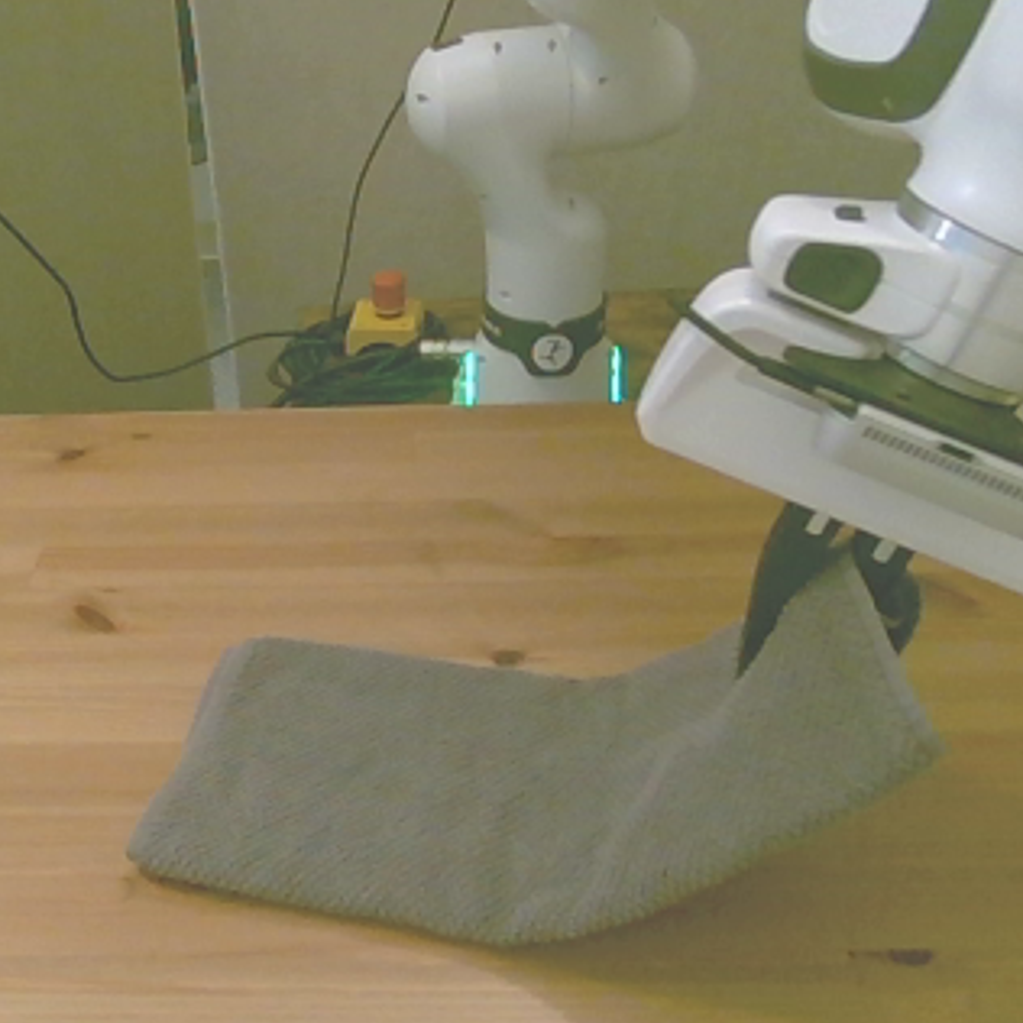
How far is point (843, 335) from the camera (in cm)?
47.1
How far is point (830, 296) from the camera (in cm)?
46.3
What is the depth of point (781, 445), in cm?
50.6
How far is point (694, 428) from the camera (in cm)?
51.3
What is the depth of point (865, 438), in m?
0.49
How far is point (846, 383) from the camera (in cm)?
49.1
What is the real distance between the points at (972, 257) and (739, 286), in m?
0.08
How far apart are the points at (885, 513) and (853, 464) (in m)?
0.02
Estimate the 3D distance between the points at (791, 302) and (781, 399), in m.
0.04
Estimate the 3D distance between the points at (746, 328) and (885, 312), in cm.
5.2
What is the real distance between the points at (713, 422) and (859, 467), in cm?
5.8
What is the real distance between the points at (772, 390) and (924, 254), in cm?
7.7
